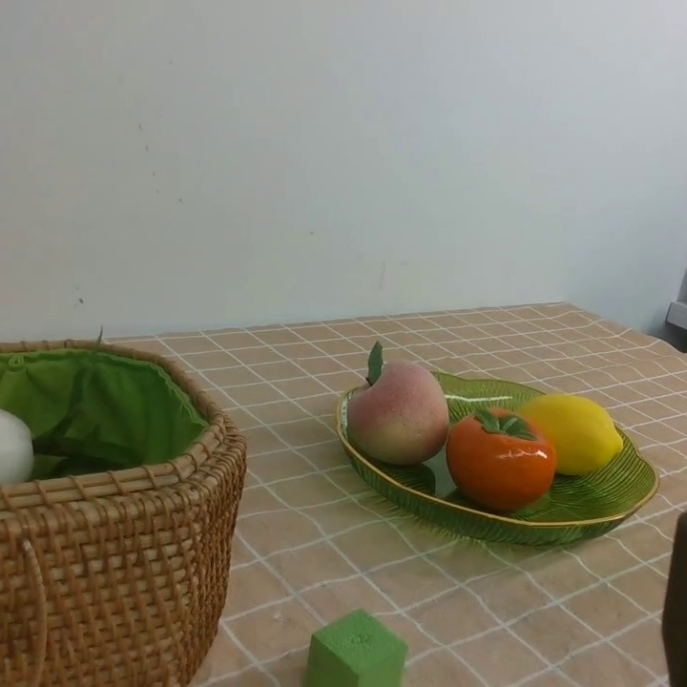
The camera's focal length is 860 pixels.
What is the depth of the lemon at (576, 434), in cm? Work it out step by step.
True size ≈ 7.0 cm
Edge pixels: (549, 394), (599, 467)
Apparent size = √((599 - 549)² + (467 - 394)²) = 88 px
Distance = focal length × true size / apparent size = 860 × 7.0 / 88 = 68.4 cm
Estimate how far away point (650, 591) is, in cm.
57.8
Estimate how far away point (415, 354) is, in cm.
92.9
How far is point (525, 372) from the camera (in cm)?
94.1
